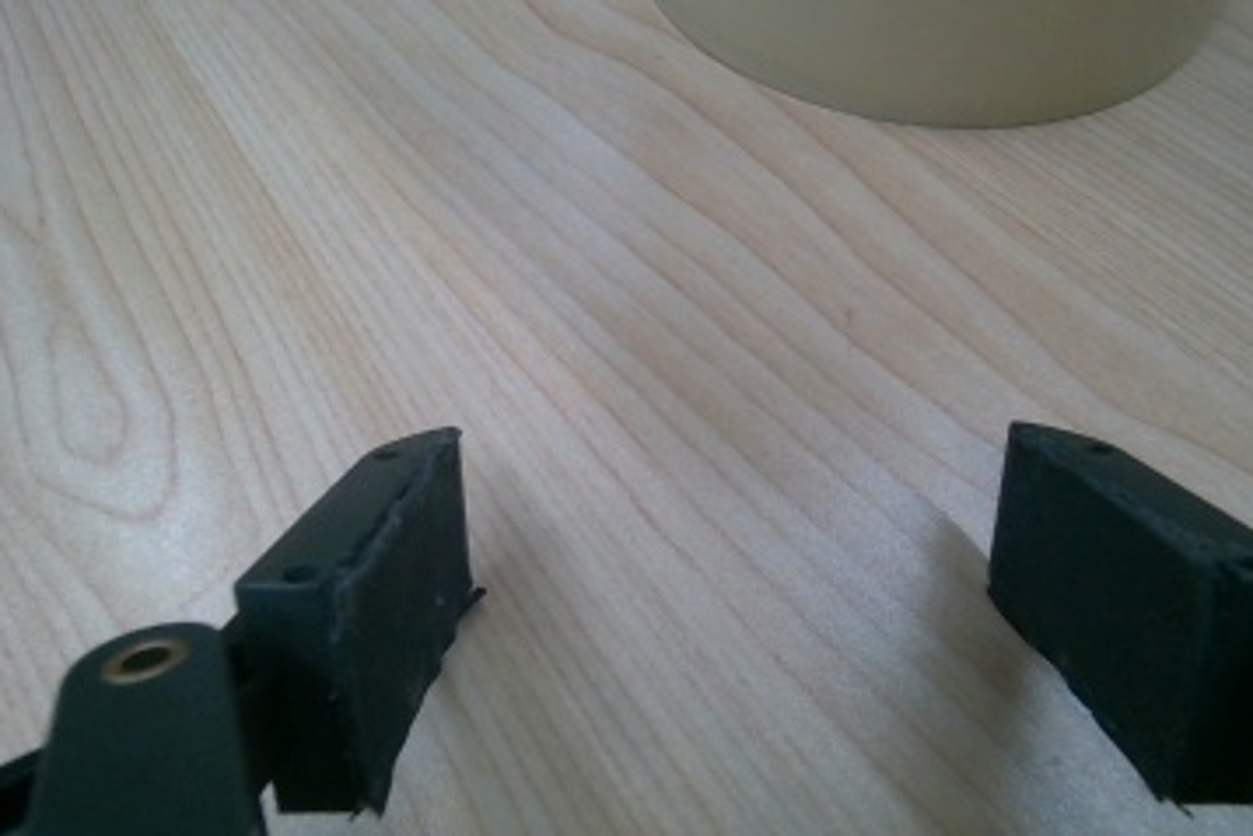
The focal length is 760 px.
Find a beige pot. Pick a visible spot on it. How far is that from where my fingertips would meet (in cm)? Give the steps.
Where the fingertips would meet: pixel (724, 460), depth ≈ 11.2 cm
Beige pot: pixel (936, 50), depth ≈ 13.8 cm
Forward = object depth - fingertip depth = 13.8 - 11.2 = 2.6 cm
Right of the fingertips ≈ 4.1 cm
Down from the fingertips ≈ -7.3 cm
Total distance = √(forward² + right² + down²) = √(2.6² + 4.1² + (-7.3)²) = 8.8 cm
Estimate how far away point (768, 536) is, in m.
0.107
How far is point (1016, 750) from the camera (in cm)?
9.3
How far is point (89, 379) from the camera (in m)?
0.121
